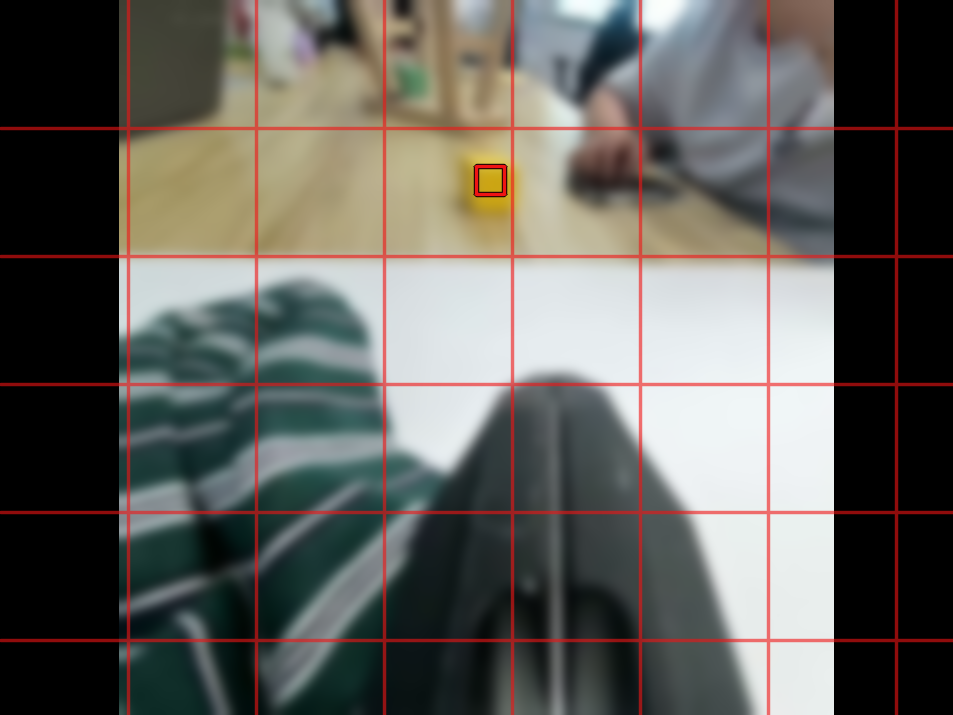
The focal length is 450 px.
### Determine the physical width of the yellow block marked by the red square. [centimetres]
~5.1cm

